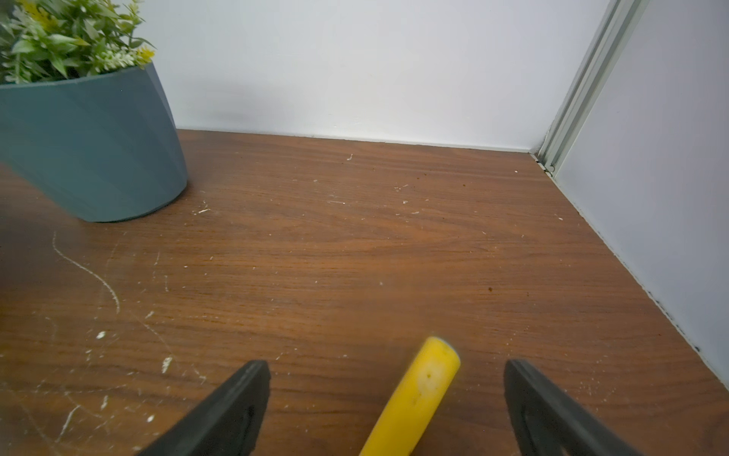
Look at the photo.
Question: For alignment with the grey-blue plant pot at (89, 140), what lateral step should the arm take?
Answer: Estimate: 23.6 centimeters to the left.

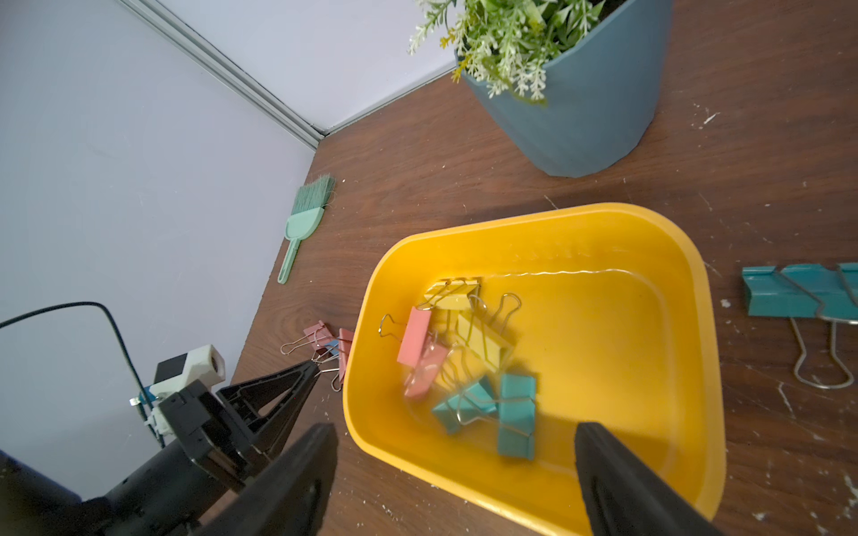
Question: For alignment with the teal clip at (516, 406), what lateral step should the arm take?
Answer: Estimate: 5.2 centimeters to the right.

